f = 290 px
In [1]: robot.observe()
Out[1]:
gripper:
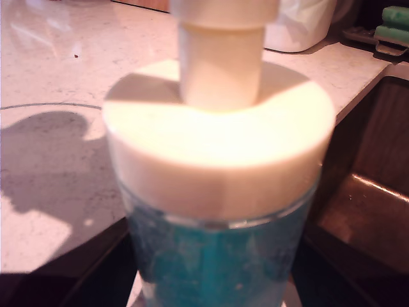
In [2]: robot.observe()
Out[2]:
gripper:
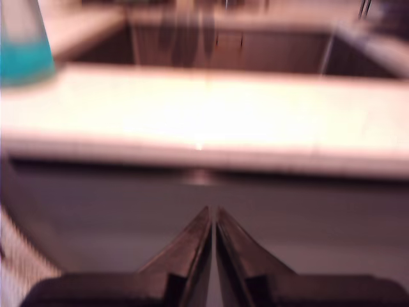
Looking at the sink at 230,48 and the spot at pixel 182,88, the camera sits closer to the spot at pixel 182,88.
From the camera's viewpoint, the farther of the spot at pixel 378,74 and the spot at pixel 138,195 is the spot at pixel 378,74.
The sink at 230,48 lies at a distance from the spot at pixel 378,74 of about 13.1 inches.
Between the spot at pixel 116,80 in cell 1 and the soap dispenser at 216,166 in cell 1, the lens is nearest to the soap dispenser at 216,166 in cell 1.
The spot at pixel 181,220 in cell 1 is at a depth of 2.6 inches.
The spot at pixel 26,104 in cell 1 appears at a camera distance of 12.0 inches.
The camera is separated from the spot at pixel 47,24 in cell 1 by 21.6 inches.
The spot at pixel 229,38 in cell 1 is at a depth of 2.3 inches.
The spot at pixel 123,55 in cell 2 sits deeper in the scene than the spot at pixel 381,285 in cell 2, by 23.1 inches.
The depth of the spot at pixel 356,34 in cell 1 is 18.1 inches.
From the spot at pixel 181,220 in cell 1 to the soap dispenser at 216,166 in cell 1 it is 0.7 inches.
